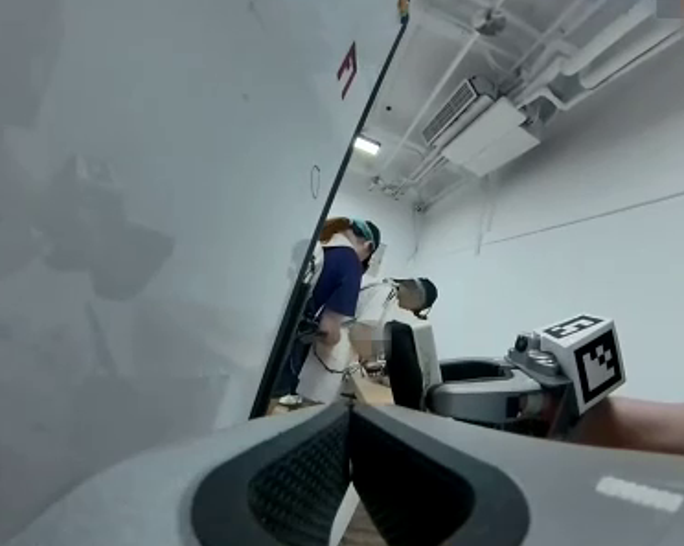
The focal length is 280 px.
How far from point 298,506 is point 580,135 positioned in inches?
111.80

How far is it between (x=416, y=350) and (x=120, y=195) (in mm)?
223

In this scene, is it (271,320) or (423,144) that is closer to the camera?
(271,320)

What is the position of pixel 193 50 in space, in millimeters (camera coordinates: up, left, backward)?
(107, 72, -104)

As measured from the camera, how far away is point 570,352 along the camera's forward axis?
189mm

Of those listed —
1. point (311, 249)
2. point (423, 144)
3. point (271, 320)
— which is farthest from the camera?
point (423, 144)

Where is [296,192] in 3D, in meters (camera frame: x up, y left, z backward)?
(0.088, 0.049, -0.293)

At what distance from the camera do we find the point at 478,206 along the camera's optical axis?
309.8 centimetres

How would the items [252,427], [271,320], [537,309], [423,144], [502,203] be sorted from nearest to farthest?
[252,427]
[271,320]
[537,309]
[502,203]
[423,144]

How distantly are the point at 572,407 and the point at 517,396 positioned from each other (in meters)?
0.057

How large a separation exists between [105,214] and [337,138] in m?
0.320

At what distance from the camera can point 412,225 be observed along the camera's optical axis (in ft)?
15.424

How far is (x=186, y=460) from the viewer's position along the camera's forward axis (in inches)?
2.64

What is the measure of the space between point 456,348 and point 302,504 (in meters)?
2.966

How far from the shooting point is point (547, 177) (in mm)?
2052

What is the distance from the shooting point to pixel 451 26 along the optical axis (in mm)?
1639

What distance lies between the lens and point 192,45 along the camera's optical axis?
0.331 feet

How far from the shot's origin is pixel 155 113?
0.102 m

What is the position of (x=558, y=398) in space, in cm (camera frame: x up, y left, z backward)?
(-11.0, -18.7, -19.2)

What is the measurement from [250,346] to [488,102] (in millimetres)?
2556

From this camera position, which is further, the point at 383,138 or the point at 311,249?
the point at 383,138

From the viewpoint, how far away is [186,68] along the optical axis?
0.105 meters

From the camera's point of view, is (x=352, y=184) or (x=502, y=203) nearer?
(x=502, y=203)
